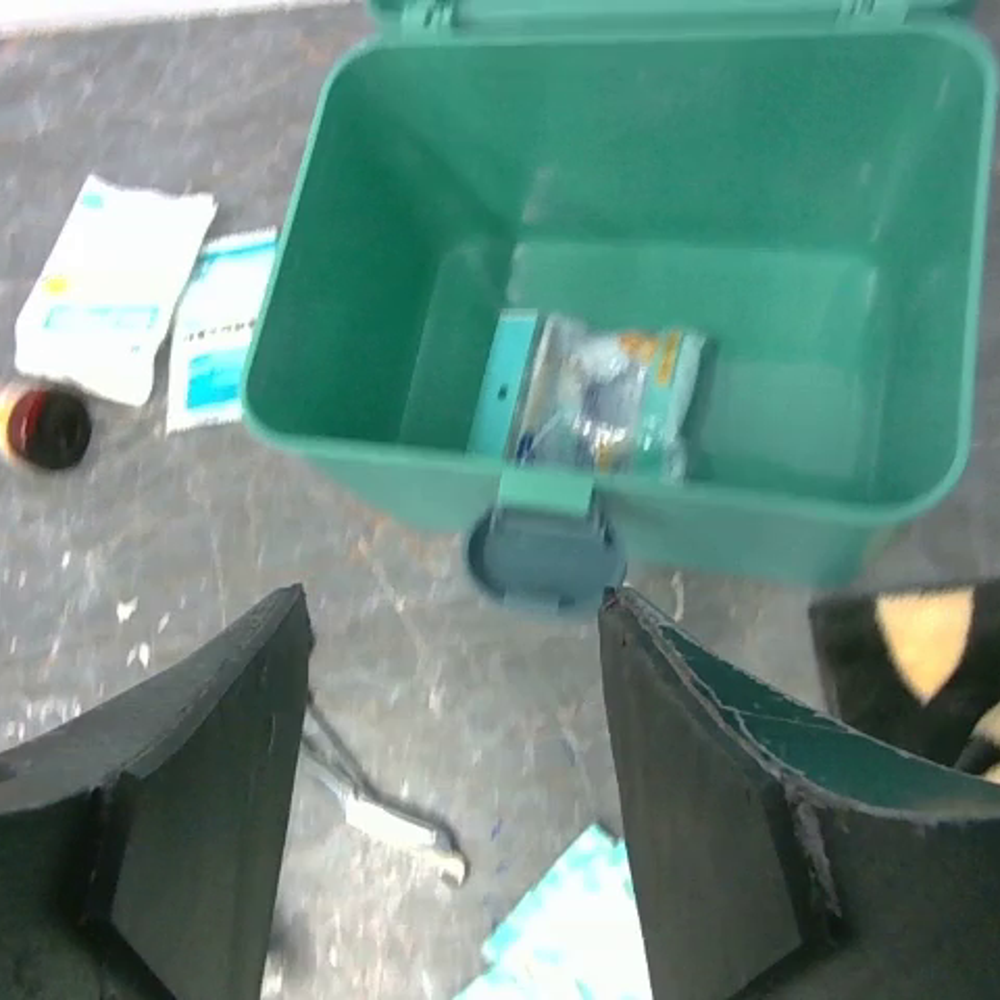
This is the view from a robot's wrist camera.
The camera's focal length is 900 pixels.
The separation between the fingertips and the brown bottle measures 347 millimeters.
